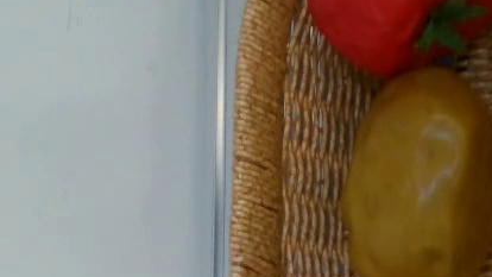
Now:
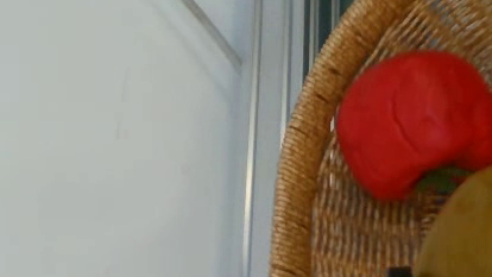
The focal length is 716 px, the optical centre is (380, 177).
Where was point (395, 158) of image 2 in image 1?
[372, 26]
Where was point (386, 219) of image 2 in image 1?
[368, 105]
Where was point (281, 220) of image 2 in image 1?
[243, 105]
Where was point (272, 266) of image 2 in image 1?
[236, 158]
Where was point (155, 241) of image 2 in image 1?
[118, 144]
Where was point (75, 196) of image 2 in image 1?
[21, 93]
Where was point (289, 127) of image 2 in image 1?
out of view
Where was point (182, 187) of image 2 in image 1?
[146, 84]
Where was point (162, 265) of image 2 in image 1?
[128, 170]
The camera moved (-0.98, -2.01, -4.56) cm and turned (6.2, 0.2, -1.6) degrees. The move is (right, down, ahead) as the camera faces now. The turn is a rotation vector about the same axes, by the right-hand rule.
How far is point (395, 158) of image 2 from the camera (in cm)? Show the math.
Match in image 1: (372, 26)
Lens distortion: small
With the camera's turn undone = (372, 26) rotated by (-6.2, -0.2, 1.6) degrees = (373, 105)
Parallax in y = 105 - 158 = -53 px
Pixels from centre = 105 - 177 = -72 px
Depth = (focal length * move down - pixels from centre * move ahead) / parallax = (716 * (-2.01) - (-72) * (-4.56)) / (-53) = (-1439.16 - 328.32) / (-53) = -1767.48 / (-53) = 33.3 cm
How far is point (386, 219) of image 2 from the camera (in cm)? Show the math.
Match in image 1: (368, 105)
Lens distortion: small
With the camera's turn undone = (368, 105) rotated by (-6.2, -0.2, 1.6) degrees = (366, 182)
Parallax in y = 182 - 219 = -37 px
Pixels from centre = 182 - 177 = 5 px
Depth = (focal length * move down - pixels from centre * move ahead) / parallax = (716 * (-2.01) - 5 * (-4.56)) / (-37) = (-1439.16 - (-22.8)) / (-37) = -1416.36 / (-37) = 38.3 cm
